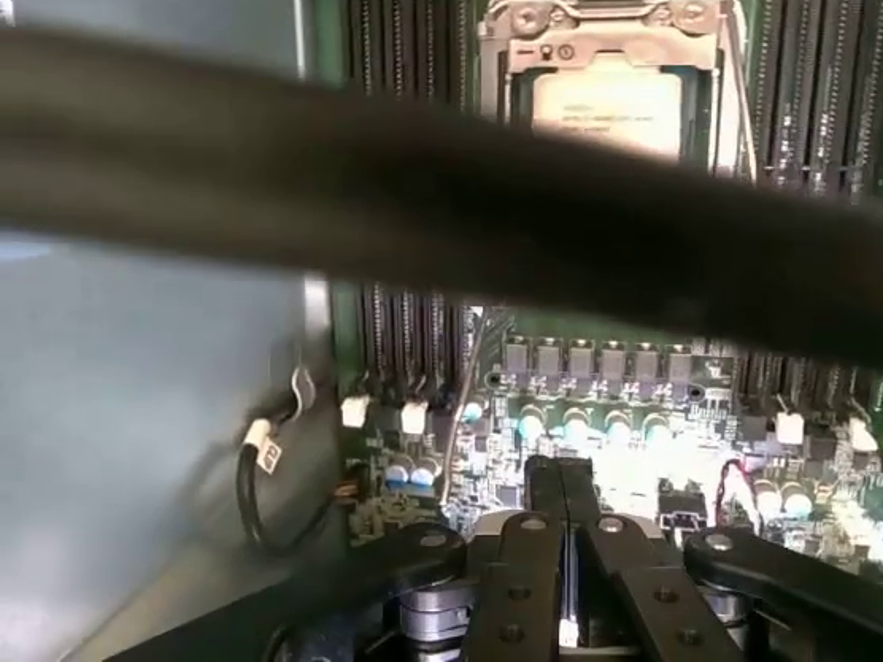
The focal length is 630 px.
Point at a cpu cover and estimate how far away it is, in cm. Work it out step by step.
Pixel: (604, 13)
Endpoints: (481, 75), (742, 65)
Size in the image = sqrt((742 - 481)**2 + (75 - 65)**2) = 261 px
True size ~ 7.6 cm
Depth = focal length * true size / size in the image = 630 * 7.6 / 261 = 18.3 cm
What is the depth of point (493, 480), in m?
0.220
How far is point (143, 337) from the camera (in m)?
0.137
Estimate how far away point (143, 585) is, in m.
0.139
